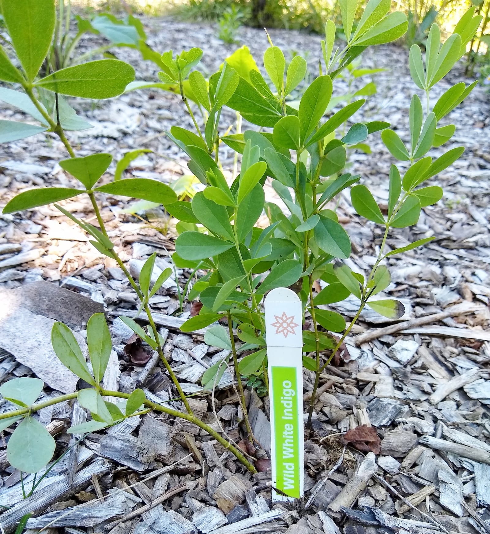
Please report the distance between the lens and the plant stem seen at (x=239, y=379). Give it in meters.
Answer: 0.405m
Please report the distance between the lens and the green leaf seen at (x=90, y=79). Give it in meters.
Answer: 0.303m
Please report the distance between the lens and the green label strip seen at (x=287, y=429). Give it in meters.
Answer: 0.378m
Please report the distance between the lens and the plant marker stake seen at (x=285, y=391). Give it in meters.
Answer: 0.373m
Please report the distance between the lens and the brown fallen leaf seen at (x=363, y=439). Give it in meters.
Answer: 0.444m
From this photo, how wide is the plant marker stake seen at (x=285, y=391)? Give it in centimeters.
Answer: 1.9cm
